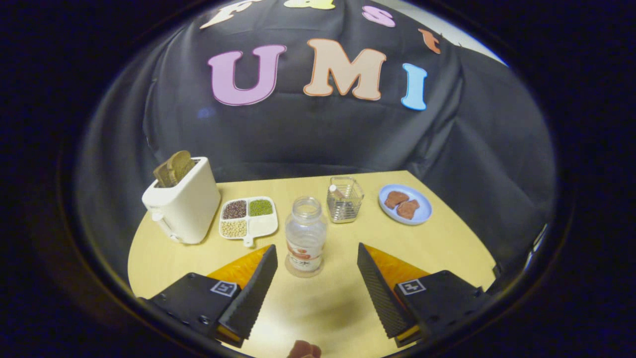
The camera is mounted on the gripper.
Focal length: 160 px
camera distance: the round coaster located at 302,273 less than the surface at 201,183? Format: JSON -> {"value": true}
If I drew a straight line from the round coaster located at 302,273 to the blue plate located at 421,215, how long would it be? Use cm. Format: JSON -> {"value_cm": 39.9}
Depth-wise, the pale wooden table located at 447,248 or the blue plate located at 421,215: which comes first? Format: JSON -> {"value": "pale wooden table"}
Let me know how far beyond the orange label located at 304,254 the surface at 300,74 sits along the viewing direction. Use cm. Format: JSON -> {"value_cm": 24.2}
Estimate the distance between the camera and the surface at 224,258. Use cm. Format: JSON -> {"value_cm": 27.5}
